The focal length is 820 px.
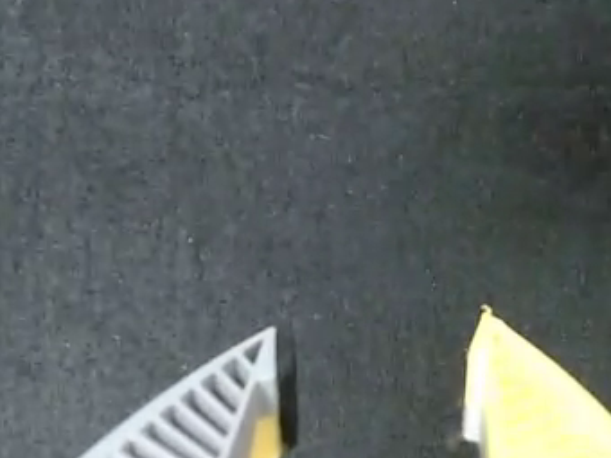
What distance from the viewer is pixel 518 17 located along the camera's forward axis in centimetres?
20.8

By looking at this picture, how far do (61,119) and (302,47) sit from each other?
0.066 meters

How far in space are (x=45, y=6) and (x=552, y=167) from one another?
13.8 centimetres

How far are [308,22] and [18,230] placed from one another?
3.71 inches

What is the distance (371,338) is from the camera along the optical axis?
0.714ft

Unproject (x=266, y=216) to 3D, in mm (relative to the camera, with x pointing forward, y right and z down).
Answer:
(216, -10, -3)

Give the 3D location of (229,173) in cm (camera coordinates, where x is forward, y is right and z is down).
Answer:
(21.6, -2.0, -1.5)

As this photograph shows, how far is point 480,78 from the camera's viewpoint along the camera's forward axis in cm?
21.0

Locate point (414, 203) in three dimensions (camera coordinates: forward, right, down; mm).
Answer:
(214, 29, -7)

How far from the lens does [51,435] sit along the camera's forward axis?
8.88 inches

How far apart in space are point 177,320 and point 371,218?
59 mm

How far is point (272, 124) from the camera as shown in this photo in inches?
8.43

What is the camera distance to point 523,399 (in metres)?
0.106

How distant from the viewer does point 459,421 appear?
0.218 meters

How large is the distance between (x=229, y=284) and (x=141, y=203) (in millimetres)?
32

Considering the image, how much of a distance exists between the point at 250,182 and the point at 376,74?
0.142ft

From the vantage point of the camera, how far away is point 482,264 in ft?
0.702

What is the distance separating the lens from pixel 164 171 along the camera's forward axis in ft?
0.712
